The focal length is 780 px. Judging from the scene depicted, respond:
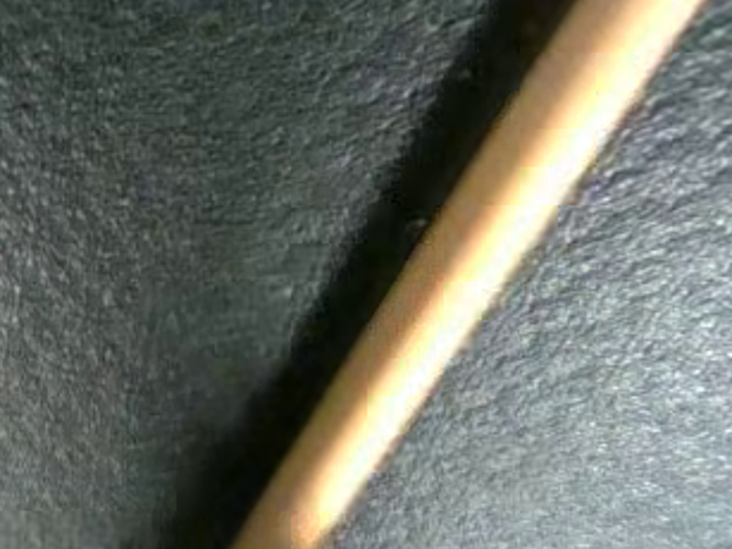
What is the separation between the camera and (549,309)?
0.265 feet

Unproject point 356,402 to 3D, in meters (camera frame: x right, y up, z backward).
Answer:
(-0.001, -0.013, -0.078)

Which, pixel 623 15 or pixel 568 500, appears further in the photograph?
pixel 568 500

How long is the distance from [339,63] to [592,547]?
66 millimetres

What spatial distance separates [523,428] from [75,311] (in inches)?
1.93

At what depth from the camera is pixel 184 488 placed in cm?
8.5

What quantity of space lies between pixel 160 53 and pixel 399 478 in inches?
2.04

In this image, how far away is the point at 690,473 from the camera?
9.5 centimetres

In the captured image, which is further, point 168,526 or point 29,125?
point 168,526

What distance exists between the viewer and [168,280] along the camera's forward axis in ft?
0.242

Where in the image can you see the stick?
(478, 258)

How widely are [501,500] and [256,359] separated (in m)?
0.034

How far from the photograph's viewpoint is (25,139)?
64mm

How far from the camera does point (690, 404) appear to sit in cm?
9.0

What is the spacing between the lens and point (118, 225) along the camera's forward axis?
7.0cm

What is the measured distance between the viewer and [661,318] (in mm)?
84

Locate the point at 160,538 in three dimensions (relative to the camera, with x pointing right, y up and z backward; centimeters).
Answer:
(-2.4, -3.1, -8.8)
